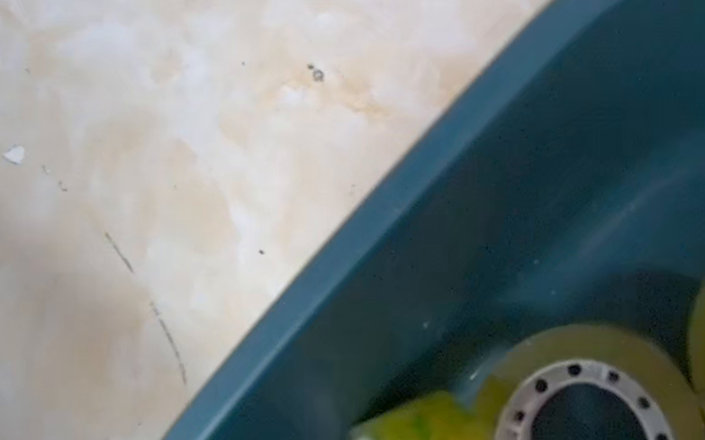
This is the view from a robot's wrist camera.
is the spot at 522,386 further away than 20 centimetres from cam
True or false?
false
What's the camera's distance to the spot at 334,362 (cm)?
~10 centimetres
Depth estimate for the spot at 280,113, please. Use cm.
~17 centimetres
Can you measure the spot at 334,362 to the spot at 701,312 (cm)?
~7 centimetres
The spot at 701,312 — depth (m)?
~0.10 metres
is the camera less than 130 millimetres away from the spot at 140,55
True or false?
false
